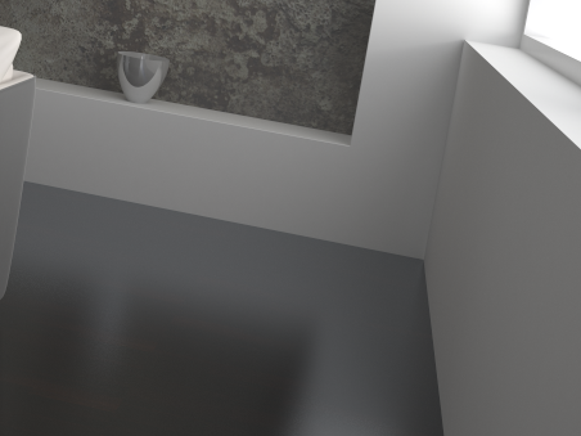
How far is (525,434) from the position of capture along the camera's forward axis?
1814mm

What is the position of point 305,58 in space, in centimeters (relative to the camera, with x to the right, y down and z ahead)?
(6, -66, 466)

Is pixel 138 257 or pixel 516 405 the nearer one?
pixel 516 405

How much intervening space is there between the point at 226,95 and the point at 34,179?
2.85ft

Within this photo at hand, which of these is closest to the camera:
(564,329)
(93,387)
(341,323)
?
(564,329)

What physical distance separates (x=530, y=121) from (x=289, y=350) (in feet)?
4.00

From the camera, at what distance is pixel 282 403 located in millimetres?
2875

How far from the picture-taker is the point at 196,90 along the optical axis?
4.73m

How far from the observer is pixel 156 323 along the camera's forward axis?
325 cm

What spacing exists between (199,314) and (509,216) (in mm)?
1298

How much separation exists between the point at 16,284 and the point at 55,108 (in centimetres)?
134

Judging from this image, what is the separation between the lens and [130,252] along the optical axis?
3.88 meters

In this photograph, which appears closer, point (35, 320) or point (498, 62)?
point (35, 320)

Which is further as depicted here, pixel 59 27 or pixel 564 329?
pixel 59 27

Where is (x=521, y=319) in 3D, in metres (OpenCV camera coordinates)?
(0.39, 0.17, 2.01)

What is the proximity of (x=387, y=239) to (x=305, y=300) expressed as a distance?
87cm

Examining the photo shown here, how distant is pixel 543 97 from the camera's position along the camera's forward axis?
2465 mm

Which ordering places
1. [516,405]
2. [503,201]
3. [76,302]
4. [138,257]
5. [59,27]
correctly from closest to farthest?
[516,405], [503,201], [76,302], [138,257], [59,27]

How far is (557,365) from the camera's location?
5.41 feet

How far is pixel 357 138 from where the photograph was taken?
4434mm

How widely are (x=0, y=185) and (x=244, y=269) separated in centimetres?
132

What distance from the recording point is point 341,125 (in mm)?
4710

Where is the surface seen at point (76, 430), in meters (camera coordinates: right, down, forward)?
(-0.47, 0.46, 2.51)
